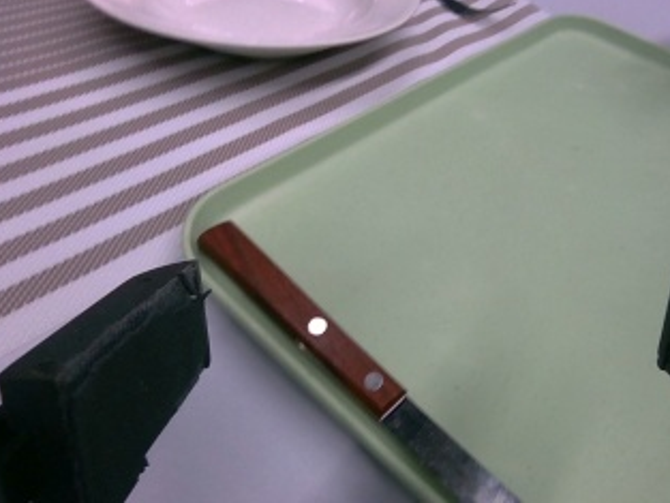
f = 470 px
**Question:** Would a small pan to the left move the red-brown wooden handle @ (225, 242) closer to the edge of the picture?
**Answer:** no

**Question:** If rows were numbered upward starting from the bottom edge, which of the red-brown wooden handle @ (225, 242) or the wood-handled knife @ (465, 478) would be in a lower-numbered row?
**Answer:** the wood-handled knife

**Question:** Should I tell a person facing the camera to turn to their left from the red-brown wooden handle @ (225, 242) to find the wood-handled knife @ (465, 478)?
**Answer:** yes

